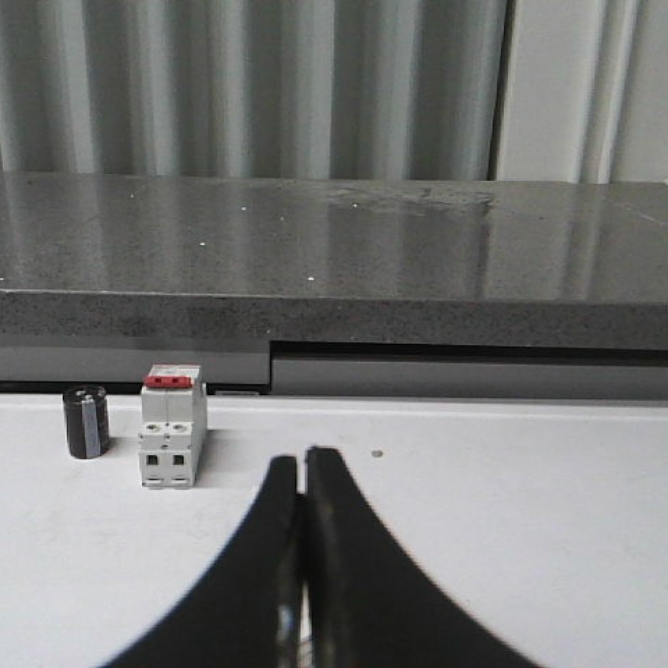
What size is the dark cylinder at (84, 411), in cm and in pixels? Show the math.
Real size: about 5.1 cm
Edges: (82, 385), (90, 457)
Apparent size = sqrt((90 - 82)^2 + (457 - 385)^2) = 72 px
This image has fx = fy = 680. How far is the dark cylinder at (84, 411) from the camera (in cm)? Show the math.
Distance from the camera = focal length * real size / apparent size = 680 * 5.1 / 72 = 48.2 cm
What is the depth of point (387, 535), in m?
0.087
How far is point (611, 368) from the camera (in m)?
0.574
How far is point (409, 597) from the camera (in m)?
0.072
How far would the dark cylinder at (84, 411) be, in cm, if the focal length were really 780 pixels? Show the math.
Distance from the camera = focal length * real size / apparent size = 780 * 5.1 / 72 = 55.2 cm
